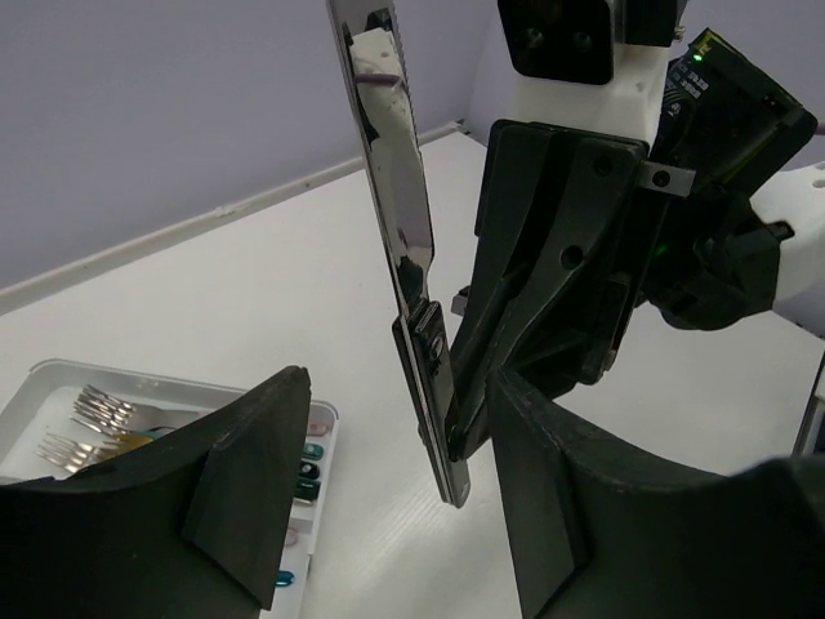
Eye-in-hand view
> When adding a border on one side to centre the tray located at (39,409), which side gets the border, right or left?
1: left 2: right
1
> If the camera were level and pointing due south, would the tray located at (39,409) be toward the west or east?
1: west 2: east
2
